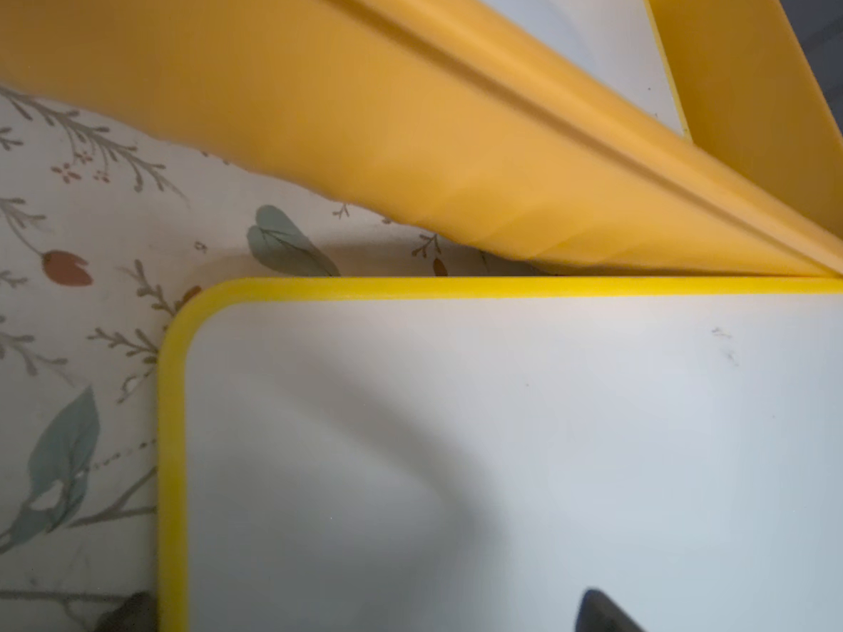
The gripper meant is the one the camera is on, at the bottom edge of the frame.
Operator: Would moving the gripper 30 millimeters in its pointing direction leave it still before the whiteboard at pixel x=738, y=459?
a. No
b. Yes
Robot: b. Yes
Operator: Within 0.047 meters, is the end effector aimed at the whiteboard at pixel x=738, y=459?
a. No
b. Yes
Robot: a. No
